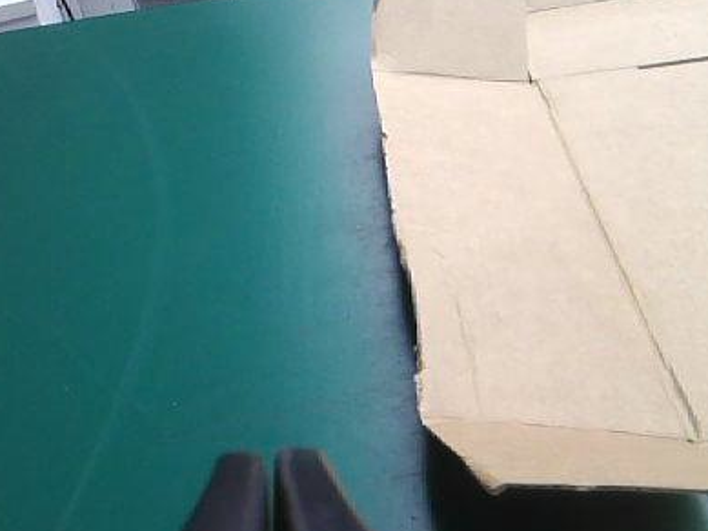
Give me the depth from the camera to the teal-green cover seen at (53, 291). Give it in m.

It's roughly 0.449m from the lens.

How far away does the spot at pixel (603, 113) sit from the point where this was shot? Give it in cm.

Estimated at 51.8cm.

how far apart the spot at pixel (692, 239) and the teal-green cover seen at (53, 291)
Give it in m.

Around 0.306m.

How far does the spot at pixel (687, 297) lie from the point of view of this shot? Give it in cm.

It's roughly 39.8cm from the lens.

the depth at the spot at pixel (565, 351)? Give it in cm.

Somewhere near 38.1cm.

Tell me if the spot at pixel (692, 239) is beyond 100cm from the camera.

No

